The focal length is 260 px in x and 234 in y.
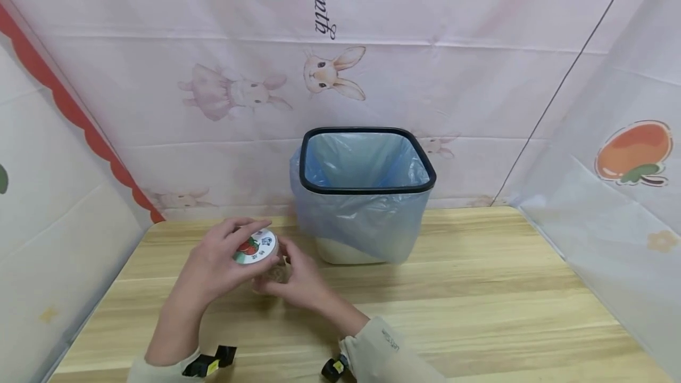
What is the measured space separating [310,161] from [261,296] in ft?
1.023

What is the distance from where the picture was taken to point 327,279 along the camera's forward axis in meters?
0.538

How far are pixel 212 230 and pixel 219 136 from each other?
0.239m

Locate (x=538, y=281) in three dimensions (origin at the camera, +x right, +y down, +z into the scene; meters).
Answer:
(0.421, 0.216, 0.556)

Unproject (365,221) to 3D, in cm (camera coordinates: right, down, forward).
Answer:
(3.0, 5.0, 38.6)

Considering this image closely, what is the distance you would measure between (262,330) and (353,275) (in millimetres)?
203

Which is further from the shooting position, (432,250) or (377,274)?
(432,250)

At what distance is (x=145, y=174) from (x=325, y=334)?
53.3cm

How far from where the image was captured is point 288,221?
68.0cm

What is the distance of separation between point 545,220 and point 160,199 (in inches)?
38.18

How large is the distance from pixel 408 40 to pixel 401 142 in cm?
20.2

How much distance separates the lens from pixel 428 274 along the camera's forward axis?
1.818 ft

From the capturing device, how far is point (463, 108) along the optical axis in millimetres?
553

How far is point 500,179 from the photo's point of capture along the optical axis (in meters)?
0.681

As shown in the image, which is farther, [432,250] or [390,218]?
[432,250]

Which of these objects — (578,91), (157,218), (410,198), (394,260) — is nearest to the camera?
(410,198)

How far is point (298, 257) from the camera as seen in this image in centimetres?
42.2

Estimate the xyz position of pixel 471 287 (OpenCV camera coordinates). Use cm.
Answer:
(26.6, 22.2, 53.5)

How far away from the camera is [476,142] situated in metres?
0.615

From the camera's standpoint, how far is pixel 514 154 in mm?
632

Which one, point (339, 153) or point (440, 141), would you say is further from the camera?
point (440, 141)

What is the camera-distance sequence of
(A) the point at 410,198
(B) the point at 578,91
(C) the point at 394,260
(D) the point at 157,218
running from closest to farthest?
(A) the point at 410,198 < (C) the point at 394,260 < (B) the point at 578,91 < (D) the point at 157,218

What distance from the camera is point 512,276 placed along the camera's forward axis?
56.5cm
